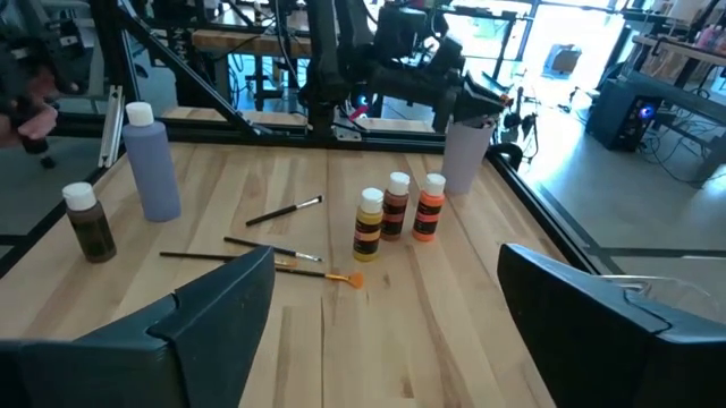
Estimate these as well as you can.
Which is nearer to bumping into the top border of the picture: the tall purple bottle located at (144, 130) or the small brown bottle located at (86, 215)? the tall purple bottle
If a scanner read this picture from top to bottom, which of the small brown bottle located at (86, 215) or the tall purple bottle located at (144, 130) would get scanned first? the tall purple bottle
